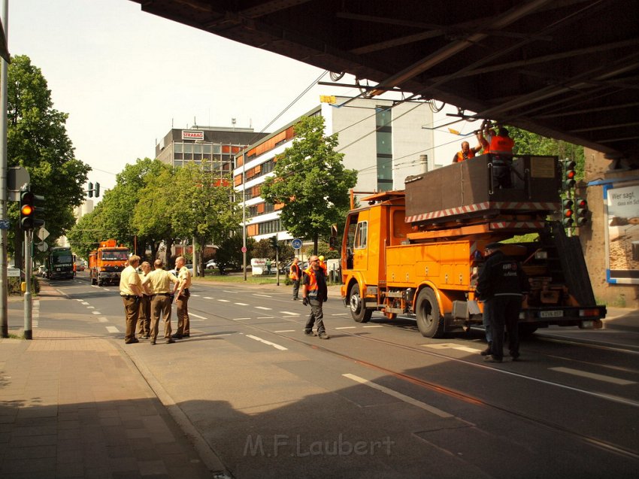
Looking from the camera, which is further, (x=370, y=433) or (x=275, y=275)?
(x=275, y=275)

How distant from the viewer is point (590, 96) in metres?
13.4

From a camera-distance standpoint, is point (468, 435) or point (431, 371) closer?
point (468, 435)

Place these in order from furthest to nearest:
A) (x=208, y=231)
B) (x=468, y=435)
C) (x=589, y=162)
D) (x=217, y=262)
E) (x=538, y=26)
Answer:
(x=217, y=262) → (x=208, y=231) → (x=589, y=162) → (x=538, y=26) → (x=468, y=435)

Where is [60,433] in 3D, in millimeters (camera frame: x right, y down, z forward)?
(-2301, 1724, 5387)

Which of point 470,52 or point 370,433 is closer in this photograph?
point 370,433

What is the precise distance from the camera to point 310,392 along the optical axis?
727 centimetres

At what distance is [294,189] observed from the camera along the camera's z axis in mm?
39438

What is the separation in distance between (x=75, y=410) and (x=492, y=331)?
19.7 ft

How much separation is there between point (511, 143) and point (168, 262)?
232ft

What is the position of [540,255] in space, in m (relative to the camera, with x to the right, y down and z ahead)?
(3.98, 0.29, 10.95)

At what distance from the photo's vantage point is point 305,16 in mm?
10352

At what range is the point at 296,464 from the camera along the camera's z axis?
4.74 meters

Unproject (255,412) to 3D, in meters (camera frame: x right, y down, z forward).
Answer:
(-0.67, 1.82, 6.38)

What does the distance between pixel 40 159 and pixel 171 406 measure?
30045mm

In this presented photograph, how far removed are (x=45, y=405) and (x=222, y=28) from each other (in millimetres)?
6241

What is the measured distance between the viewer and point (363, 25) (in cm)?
1081

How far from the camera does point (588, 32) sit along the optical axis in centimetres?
1096

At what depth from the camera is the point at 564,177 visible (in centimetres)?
1991

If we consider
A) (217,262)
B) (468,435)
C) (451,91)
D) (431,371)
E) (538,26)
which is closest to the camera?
(468,435)

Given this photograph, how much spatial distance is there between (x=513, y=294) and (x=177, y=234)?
57.4 meters

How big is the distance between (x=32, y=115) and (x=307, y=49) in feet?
88.0

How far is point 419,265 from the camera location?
12695 millimetres
